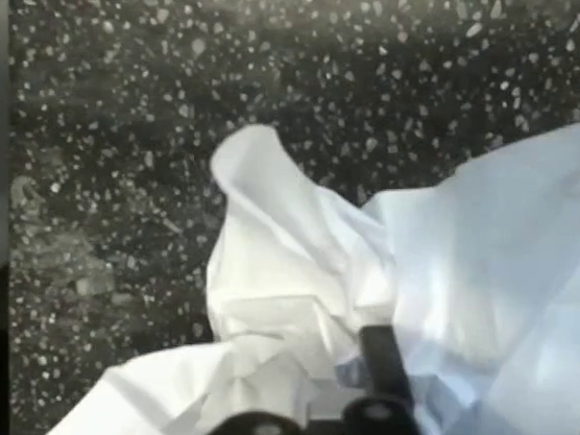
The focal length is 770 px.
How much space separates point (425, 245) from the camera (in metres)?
0.174

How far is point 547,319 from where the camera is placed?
0.151 meters

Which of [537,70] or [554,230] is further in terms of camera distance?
[537,70]

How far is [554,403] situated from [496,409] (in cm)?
1.5

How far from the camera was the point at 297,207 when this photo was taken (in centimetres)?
18.4

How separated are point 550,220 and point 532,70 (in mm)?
41

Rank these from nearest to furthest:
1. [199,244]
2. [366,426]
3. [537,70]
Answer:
[366,426] → [537,70] → [199,244]

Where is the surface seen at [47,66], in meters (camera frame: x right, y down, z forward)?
(-0.061, -0.038, 0.199)

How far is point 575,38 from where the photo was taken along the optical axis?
17.7 cm

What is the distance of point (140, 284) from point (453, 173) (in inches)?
3.52

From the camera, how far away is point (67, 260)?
0.699 feet

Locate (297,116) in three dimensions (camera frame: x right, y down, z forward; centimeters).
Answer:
(0.2, -2.5, 19.2)

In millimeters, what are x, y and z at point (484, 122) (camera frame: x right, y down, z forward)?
(47, -23, 185)

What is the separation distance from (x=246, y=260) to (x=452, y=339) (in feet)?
0.179

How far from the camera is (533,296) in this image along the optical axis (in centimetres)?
15.5

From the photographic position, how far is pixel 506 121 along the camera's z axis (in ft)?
0.604

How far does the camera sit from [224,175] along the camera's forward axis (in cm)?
19.2

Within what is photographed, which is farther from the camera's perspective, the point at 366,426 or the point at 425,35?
the point at 425,35

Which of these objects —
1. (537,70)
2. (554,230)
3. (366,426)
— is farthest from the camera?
(537,70)

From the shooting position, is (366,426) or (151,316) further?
(151,316)

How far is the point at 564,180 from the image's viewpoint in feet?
0.527

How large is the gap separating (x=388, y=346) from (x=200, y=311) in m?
0.071
